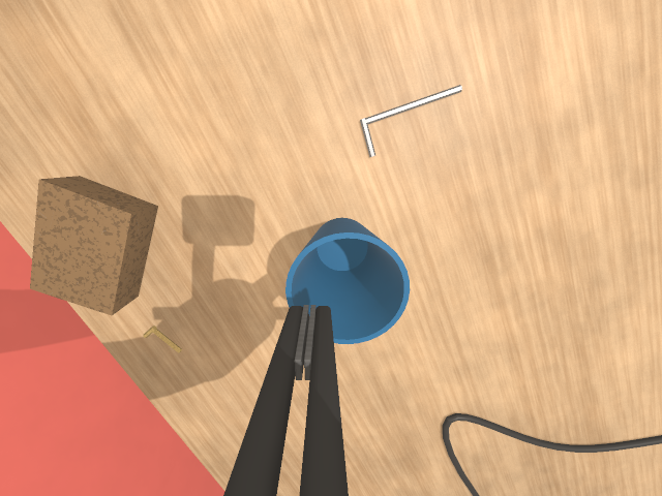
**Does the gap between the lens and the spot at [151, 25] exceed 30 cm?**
No

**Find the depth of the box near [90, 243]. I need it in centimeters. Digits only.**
18.7

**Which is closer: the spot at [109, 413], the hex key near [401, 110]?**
hex key near [401, 110]

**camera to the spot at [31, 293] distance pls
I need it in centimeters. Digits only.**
45.2

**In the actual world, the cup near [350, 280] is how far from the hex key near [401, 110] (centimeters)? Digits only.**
12.3

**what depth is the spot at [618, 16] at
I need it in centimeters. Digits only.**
17.3

